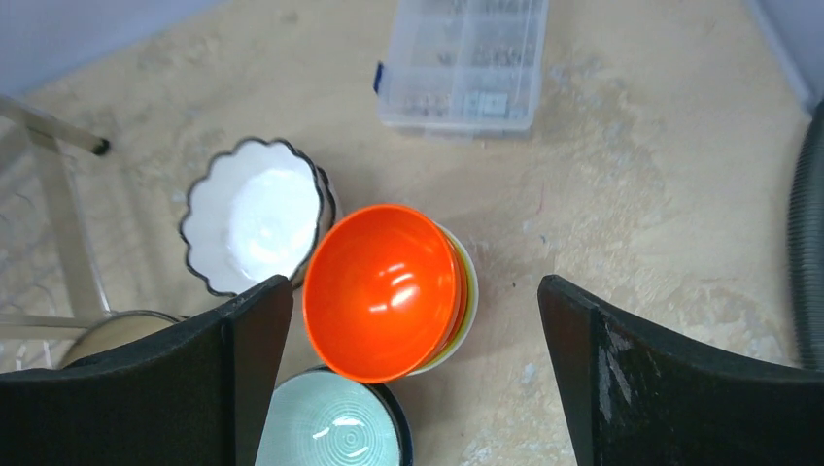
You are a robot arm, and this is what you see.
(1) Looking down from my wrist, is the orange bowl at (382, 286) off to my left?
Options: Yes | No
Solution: Yes
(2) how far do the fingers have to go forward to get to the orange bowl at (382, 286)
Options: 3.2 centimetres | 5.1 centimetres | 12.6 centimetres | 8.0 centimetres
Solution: 8.0 centimetres
